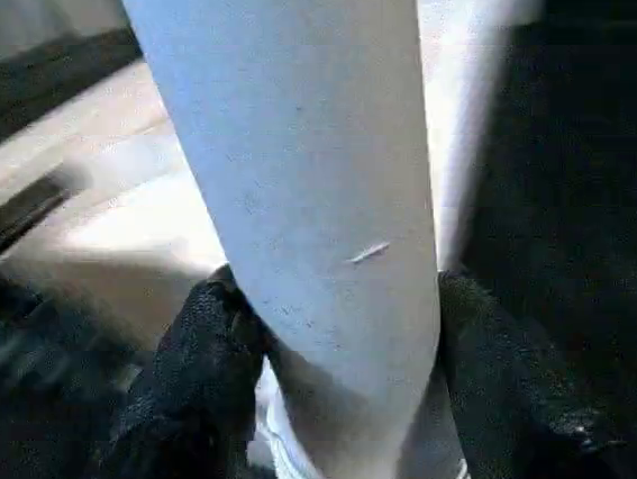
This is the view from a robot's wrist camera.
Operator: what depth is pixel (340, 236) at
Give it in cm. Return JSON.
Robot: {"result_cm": 6.9}
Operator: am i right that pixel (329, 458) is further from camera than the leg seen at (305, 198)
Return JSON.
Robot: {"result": true}
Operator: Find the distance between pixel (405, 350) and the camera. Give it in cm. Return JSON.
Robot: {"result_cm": 8.4}
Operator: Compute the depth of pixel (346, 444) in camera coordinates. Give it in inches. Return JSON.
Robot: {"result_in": 3.7}
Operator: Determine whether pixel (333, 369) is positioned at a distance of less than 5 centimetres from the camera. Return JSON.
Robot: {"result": false}
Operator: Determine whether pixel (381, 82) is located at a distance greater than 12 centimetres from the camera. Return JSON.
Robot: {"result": false}
